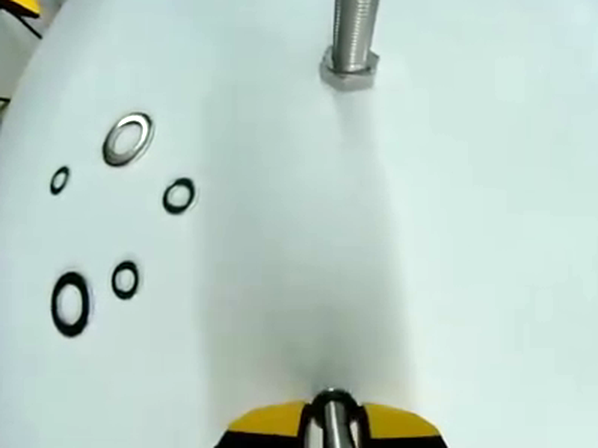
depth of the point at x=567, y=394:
10.4 centimeters
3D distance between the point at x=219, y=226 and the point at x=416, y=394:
11.5 centimeters
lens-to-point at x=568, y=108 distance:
15.6 centimeters
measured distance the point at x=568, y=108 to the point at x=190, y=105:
25.1 centimeters
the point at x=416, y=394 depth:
11.4 centimeters
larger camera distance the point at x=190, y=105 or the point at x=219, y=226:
The point at x=190, y=105
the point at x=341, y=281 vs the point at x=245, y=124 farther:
The point at x=245, y=124
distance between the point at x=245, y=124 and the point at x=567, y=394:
22.4 centimeters
